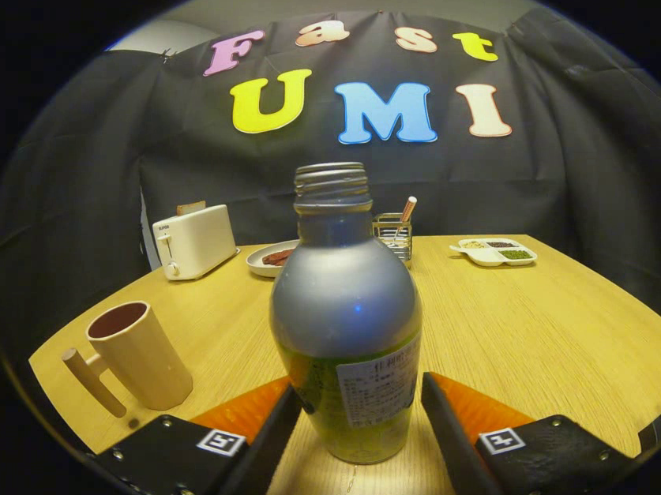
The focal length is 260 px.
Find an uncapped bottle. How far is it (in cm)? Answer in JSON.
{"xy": [345, 322], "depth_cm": 8.3}
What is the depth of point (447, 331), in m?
0.270
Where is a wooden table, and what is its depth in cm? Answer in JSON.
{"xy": [548, 330], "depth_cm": 23.9}
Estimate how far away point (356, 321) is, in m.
0.084
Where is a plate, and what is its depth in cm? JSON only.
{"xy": [258, 265], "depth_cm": 47.6}
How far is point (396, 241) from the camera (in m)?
0.448
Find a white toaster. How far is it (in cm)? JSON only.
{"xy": [196, 241], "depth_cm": 51.6}
